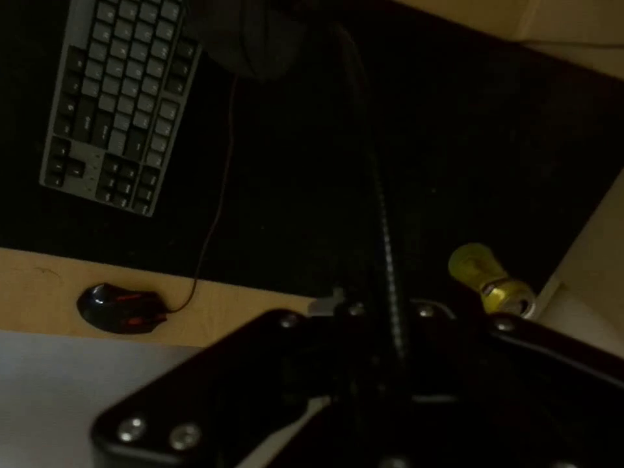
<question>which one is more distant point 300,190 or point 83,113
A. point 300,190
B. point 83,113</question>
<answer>A</answer>
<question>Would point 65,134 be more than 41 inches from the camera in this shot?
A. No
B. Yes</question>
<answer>A</answer>
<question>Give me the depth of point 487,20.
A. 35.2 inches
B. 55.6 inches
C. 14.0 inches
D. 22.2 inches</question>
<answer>D</answer>
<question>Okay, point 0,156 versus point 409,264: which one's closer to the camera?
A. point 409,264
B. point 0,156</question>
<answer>B</answer>
